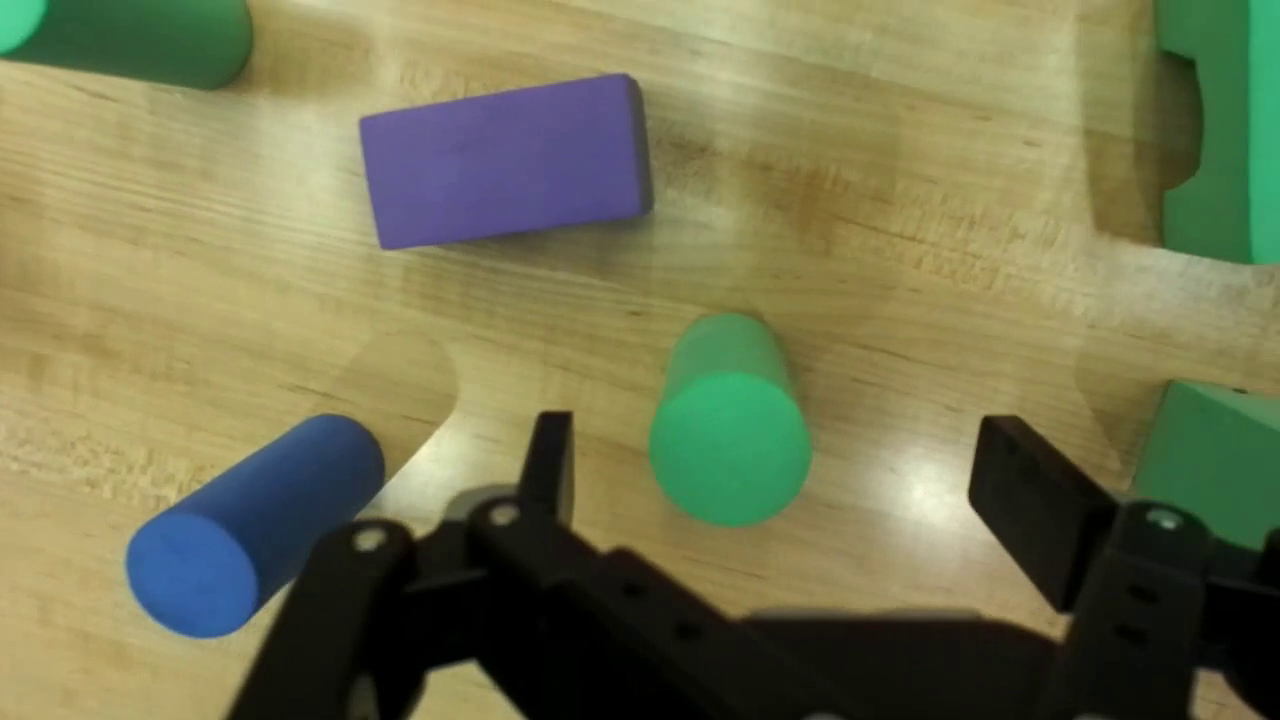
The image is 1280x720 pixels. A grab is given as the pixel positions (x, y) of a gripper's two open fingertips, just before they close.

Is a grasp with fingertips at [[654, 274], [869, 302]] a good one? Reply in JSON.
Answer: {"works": false, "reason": "slips"}

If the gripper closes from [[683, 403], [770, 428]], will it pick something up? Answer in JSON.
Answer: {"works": false, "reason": "too_narrow"}

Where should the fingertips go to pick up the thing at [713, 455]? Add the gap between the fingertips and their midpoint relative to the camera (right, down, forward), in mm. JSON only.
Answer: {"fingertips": [[620, 407], [840, 411]], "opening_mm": 59, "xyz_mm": [24, 13, 199]}

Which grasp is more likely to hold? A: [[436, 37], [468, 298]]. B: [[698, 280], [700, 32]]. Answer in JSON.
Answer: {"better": "A", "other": "slips"}

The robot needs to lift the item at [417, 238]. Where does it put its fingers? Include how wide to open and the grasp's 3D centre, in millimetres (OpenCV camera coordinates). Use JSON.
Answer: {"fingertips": [[507, 61], [544, 260]], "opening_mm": 60, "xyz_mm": [-35, -60, 226]}

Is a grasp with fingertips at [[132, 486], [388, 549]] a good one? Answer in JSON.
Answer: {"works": true}

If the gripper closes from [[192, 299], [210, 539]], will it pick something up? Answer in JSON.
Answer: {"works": false, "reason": "finger_hits_object"}

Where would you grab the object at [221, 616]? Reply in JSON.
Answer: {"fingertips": [[191, 450], [325, 595]]}

